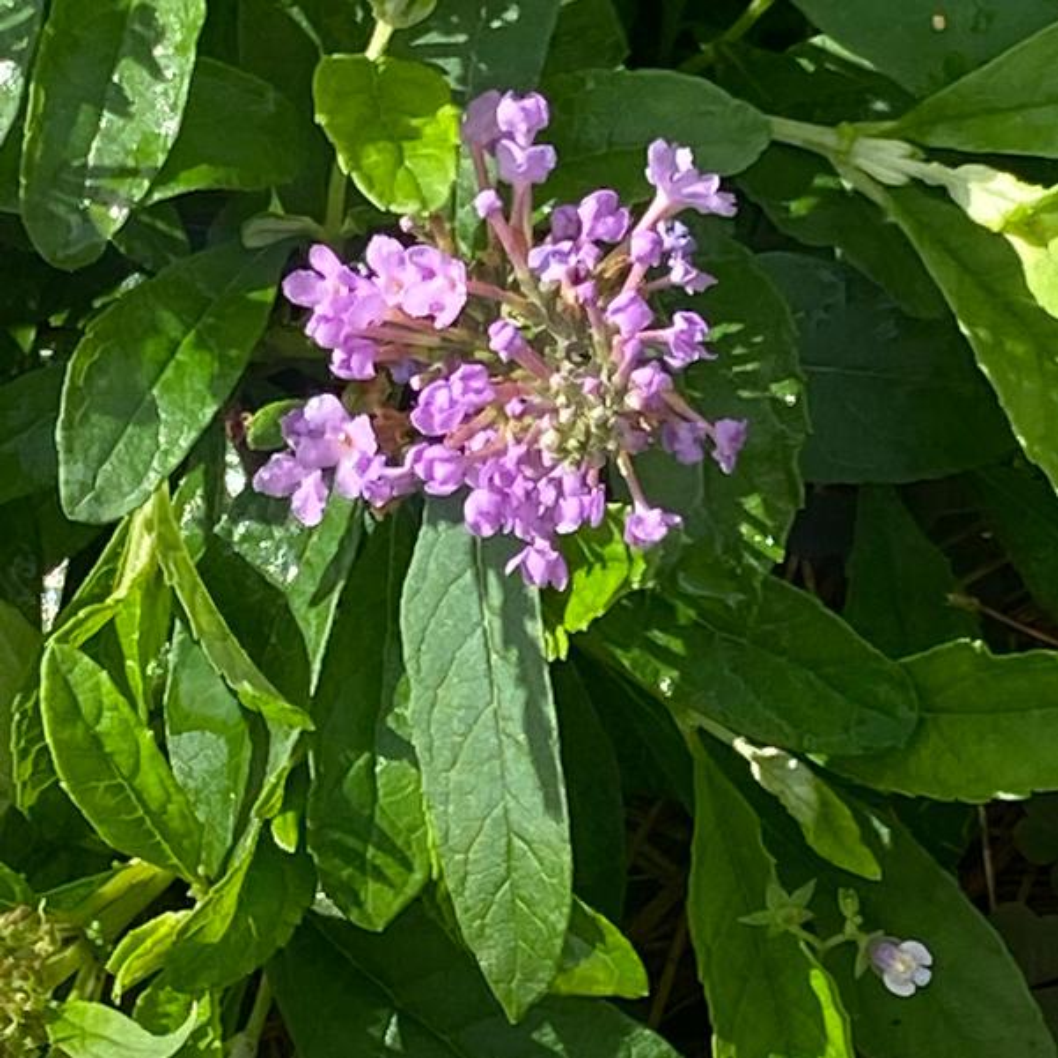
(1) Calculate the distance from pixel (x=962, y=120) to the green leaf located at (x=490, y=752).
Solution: 0.101 m
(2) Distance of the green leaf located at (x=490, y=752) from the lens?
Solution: 0.362 m
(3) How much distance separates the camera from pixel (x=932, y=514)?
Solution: 0.477 m
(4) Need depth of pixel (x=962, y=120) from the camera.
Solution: 0.372 m
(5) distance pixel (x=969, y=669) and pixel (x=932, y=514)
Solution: 0.090 m
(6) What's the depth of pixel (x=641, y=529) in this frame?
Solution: 0.342 m
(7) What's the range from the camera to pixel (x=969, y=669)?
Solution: 0.389 m
